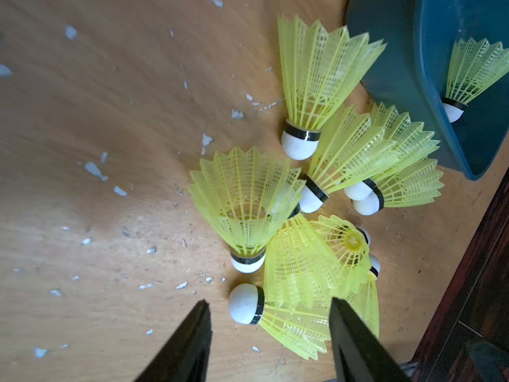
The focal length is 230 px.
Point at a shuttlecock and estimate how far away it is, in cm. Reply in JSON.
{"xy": [479, 63], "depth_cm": 23.9}
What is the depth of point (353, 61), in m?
0.13
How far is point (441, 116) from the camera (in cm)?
15.8
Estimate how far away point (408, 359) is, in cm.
59.4
